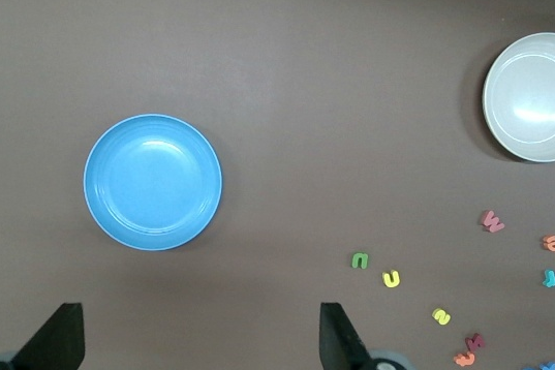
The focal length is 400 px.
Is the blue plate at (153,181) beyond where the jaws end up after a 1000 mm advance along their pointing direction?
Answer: Nope.
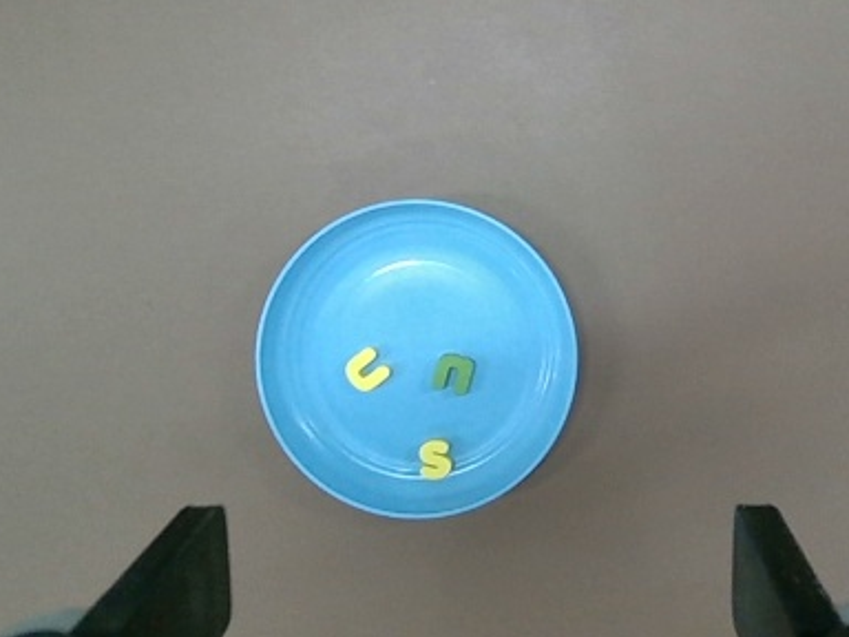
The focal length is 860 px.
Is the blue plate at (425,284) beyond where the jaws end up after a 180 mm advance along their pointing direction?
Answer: Yep.
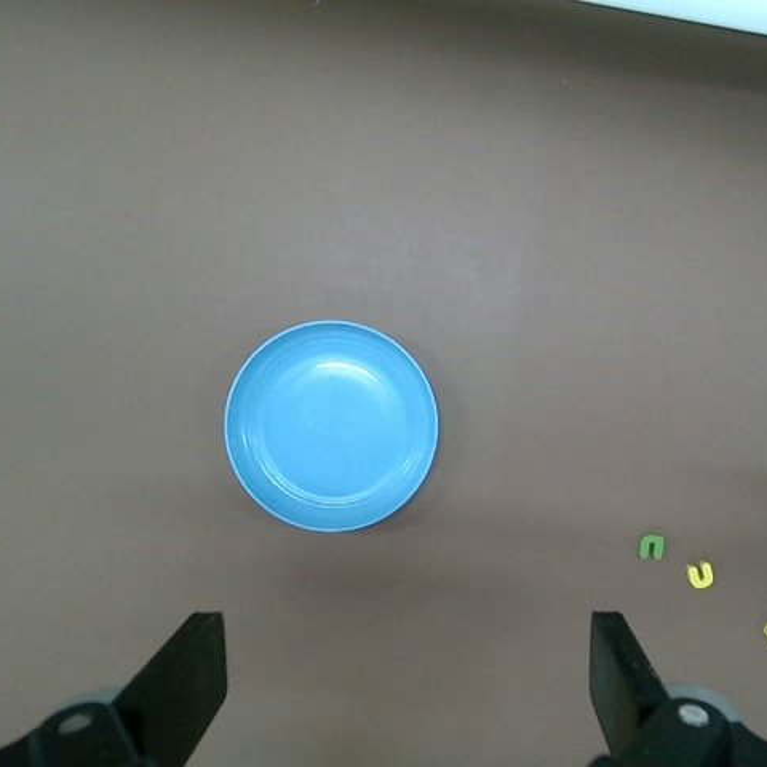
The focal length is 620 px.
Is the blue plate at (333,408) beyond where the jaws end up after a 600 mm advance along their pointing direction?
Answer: Nope.
